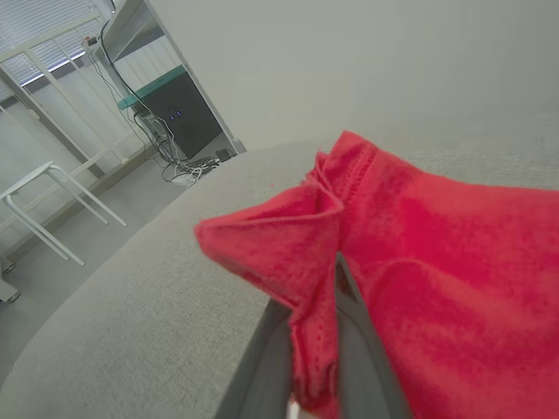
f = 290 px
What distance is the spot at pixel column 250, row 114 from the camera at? 37.7 in
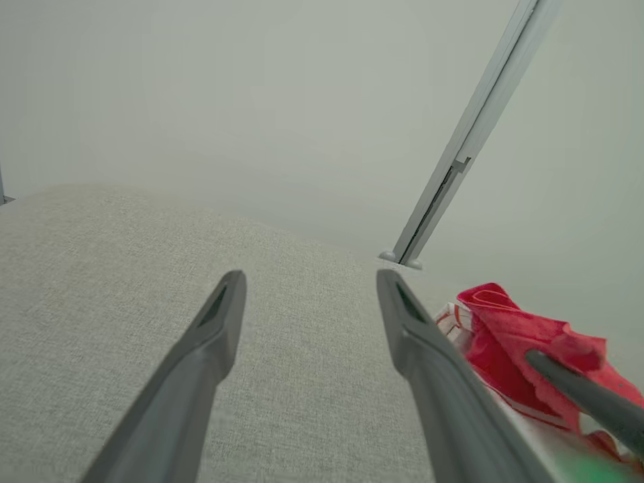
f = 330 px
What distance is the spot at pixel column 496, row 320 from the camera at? 9.7 in
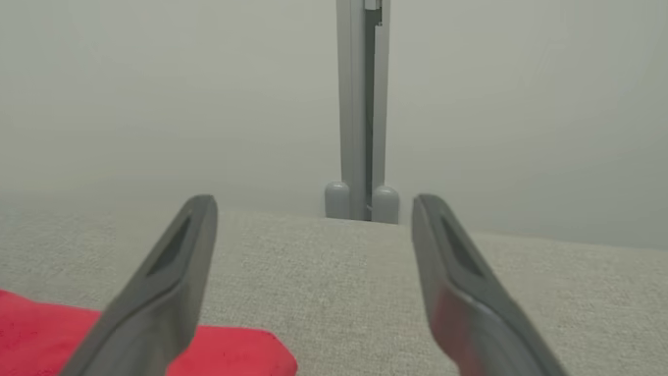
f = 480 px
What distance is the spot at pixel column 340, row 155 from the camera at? 27.5 in
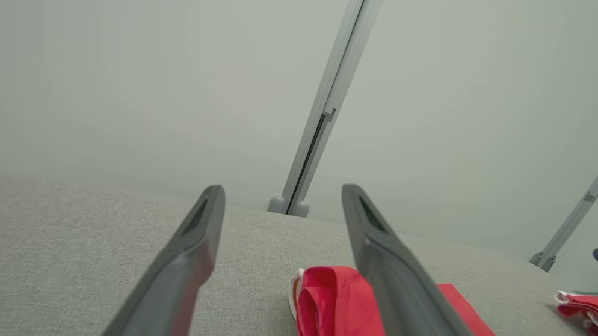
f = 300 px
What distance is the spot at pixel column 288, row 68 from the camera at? 26.2 in
